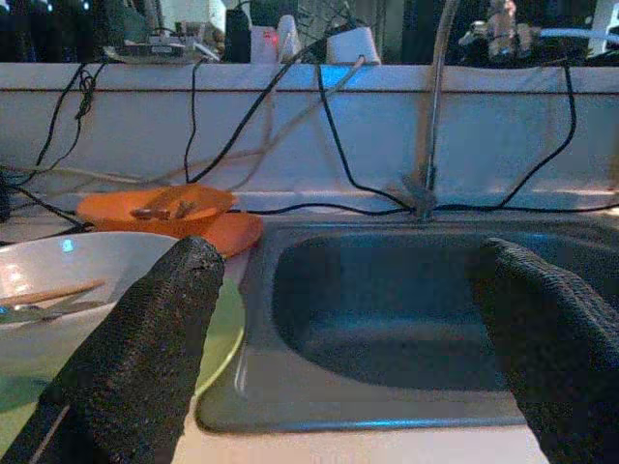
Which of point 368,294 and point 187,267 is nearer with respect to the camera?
point 187,267

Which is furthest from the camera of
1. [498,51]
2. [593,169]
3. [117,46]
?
[593,169]

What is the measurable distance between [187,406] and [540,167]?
0.707 metres

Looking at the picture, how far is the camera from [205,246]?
9.7 cm

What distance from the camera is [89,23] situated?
595mm

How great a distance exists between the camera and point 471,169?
641 millimetres

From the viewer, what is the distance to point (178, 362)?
74mm

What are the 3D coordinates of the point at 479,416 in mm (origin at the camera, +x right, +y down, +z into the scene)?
(96, 107, 225)

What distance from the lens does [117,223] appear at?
400mm

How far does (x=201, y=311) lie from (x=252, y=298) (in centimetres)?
29.3

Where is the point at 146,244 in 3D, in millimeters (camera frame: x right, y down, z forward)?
(-138, 11, 327)

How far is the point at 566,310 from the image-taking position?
68 millimetres

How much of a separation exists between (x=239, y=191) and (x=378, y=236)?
0.774 ft

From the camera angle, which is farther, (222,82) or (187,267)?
(222,82)

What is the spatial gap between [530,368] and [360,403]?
181mm

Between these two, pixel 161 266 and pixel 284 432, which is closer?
pixel 161 266

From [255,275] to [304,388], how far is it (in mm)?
192

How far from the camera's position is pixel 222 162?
2.015ft

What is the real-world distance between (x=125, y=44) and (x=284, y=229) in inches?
13.01

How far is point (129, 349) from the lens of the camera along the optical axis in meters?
0.062

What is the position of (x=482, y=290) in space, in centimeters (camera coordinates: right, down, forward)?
(4.1, 1.4, 9.4)

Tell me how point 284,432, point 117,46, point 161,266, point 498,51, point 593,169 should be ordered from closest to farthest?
point 161,266
point 284,432
point 498,51
point 117,46
point 593,169

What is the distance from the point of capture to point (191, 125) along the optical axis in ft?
1.927
